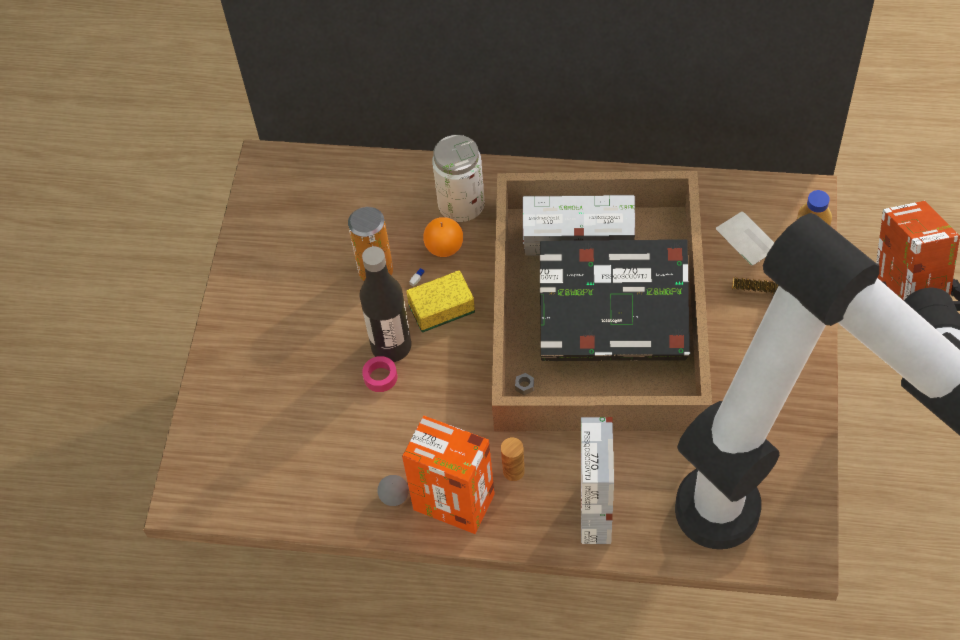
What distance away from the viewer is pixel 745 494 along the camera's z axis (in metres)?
1.91

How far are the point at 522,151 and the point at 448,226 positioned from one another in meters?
0.32

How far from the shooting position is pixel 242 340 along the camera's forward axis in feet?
7.36

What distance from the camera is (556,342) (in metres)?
2.13

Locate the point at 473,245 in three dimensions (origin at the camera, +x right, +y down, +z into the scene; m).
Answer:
(-0.010, -0.114, 2.311)

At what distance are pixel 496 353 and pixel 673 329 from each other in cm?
25.0

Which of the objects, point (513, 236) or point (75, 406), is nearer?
point (513, 236)

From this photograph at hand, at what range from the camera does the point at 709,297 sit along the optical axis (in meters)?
2.24

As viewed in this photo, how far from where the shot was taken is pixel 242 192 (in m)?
2.39

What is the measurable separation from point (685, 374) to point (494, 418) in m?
0.29

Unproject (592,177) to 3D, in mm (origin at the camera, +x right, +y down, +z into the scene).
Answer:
(169, -214, 2274)

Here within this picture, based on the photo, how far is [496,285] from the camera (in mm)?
2180

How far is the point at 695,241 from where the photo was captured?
2.20 m

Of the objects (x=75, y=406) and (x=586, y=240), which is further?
(x=75, y=406)

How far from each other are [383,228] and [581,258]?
289mm

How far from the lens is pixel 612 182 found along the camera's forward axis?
227.7 centimetres

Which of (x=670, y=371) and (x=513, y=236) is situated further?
(x=513, y=236)

